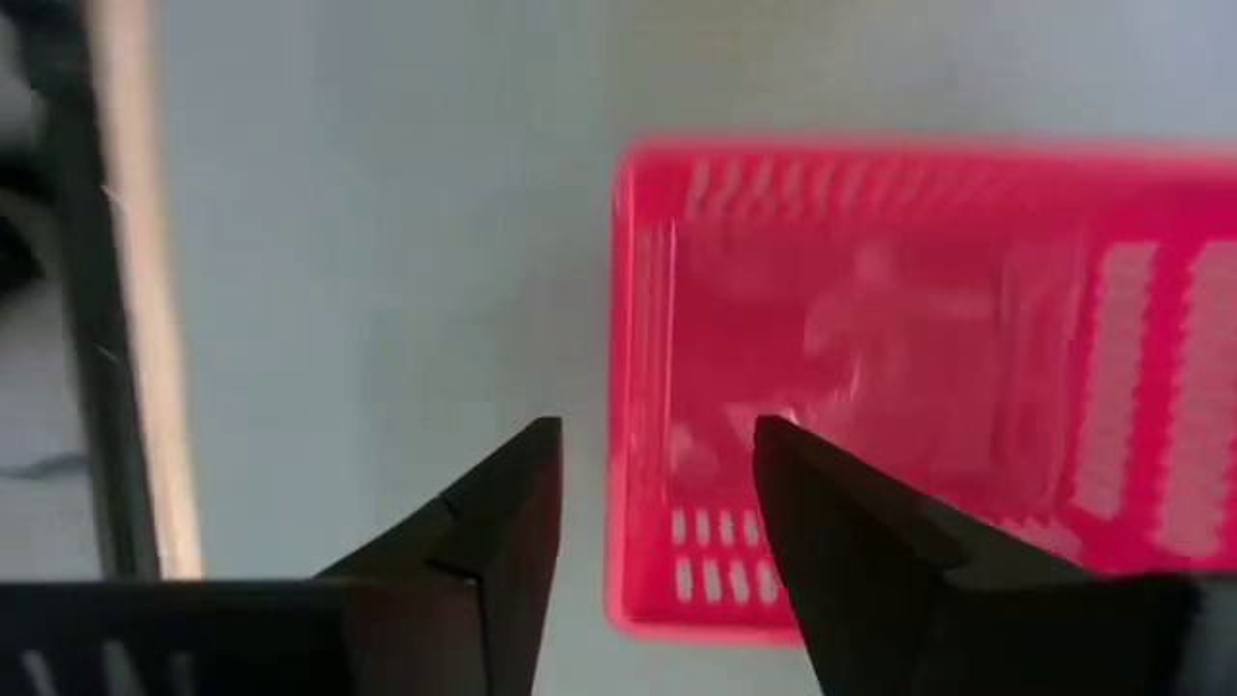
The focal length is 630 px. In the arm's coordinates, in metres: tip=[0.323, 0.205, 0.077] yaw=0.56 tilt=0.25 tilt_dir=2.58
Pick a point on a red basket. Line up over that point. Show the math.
Red basket: at (1106, 486)
Where the gripper would land: (678, 369)
Error right in the image ≈ 0.127 m
Error up in the image ≈ -0.034 m
Image right, in the arm's axes = (cos(yaw), sin(yaw)) = (cos(0.56), sin(0.56)) = (0.847, 0.531)
Image up, in the arm's axes = (-sin(yaw), cos(yaw)) = (-0.531, 0.847)
Move = error right × image right + error up × image up = 0.127 × (0.847, 0.531) + (-0.034) × (-0.531, 0.847) = (0.126, 0.039) m
New position = tip + move = (0.323, 0.205) + (0.126, 0.039) = (0.449, 0.244) m
Distance to move = √(0.126² + 0.039²) = 0.132 m
Already lined up (within 0.02 m)? 0.132 ≥ 0.02, so no
